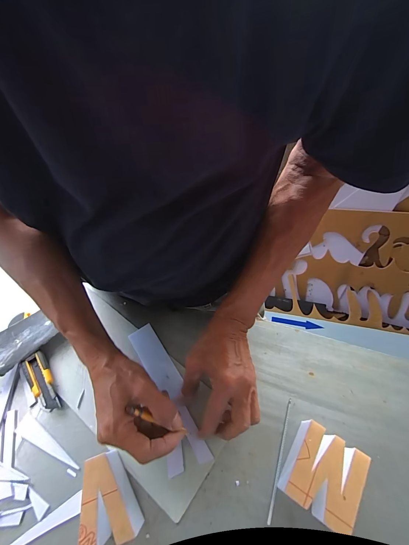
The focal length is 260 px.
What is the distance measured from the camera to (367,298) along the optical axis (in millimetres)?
1127

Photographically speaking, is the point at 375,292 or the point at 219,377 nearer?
the point at 219,377

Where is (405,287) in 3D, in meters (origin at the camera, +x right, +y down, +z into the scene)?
(0.834, 0.063, 1.076)

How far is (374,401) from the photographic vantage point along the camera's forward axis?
14.45 inches

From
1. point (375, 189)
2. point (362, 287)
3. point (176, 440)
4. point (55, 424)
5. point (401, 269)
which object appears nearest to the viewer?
point (375, 189)

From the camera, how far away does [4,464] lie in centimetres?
33.0

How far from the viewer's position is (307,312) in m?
1.183

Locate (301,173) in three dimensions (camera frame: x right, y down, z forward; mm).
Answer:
(118, -120, 315)

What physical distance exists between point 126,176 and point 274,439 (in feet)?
1.191

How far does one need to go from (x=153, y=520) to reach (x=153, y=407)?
0.472 ft

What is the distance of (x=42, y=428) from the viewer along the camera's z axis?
0.351 metres

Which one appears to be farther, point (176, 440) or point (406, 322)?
point (406, 322)

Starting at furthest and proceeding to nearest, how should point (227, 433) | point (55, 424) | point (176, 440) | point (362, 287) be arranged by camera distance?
point (362, 287) > point (55, 424) > point (227, 433) > point (176, 440)

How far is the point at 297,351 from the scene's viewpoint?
0.402m

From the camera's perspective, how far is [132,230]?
25.7 cm

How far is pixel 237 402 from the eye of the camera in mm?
307

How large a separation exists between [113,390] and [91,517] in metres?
0.133

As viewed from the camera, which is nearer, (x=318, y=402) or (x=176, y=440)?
(x=176, y=440)

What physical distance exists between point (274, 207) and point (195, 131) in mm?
167

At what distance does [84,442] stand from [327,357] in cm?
36.4

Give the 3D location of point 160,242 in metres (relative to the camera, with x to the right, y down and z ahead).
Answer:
(-0.045, -0.031, 0.267)

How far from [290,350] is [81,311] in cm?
30.6

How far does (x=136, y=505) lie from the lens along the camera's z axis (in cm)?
30.9
